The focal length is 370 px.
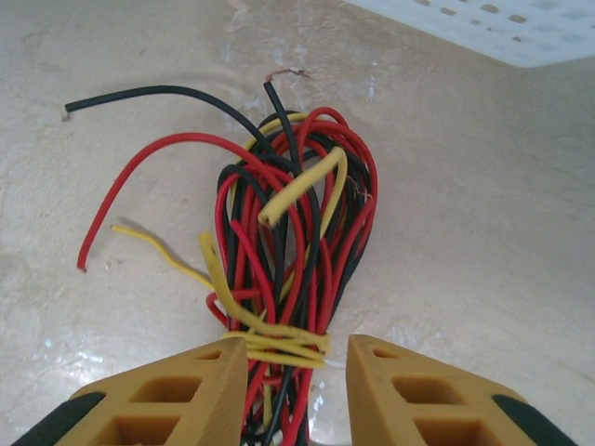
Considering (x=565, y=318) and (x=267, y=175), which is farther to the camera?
(x=565, y=318)

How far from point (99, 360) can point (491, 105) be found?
21.8 cm

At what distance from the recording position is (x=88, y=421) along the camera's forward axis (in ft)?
0.19

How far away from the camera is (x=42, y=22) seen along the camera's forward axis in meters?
0.16

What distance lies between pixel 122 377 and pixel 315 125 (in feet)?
0.36

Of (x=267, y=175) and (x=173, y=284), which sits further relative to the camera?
(x=173, y=284)

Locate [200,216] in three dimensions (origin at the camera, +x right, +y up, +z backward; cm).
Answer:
(-4.3, 0.2, -16.5)

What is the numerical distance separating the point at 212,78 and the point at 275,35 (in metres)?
0.04

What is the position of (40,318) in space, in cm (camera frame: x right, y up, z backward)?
(-11.1, -4.3, -15.8)

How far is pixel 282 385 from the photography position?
0.451 ft

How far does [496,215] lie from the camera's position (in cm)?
17.7

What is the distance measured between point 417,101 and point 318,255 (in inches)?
3.68

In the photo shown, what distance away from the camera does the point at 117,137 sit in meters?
0.16

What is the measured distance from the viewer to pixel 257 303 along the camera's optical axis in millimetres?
137

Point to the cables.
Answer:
[279,252]

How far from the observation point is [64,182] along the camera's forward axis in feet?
0.53

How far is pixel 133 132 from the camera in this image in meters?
0.16
